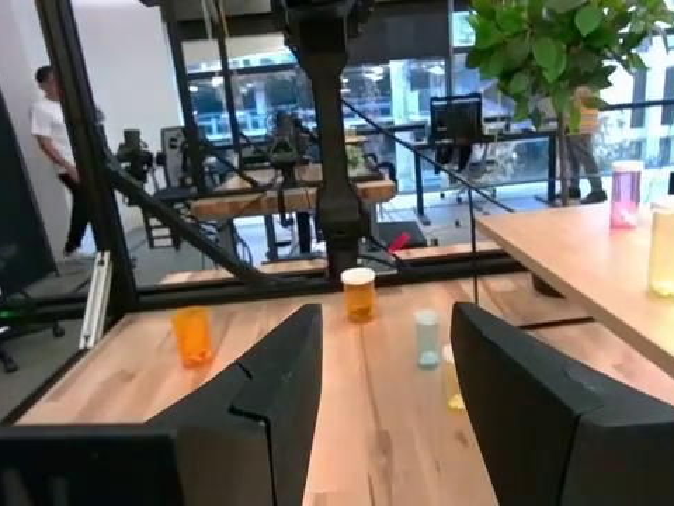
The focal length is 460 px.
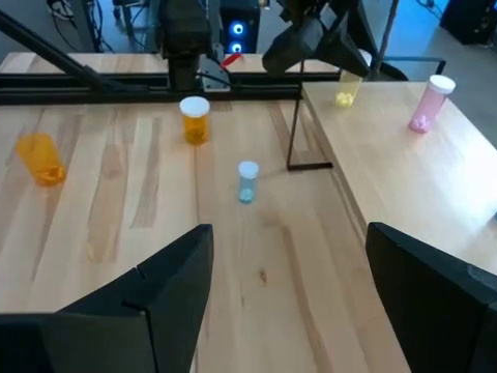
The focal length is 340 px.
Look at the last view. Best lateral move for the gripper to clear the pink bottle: left.
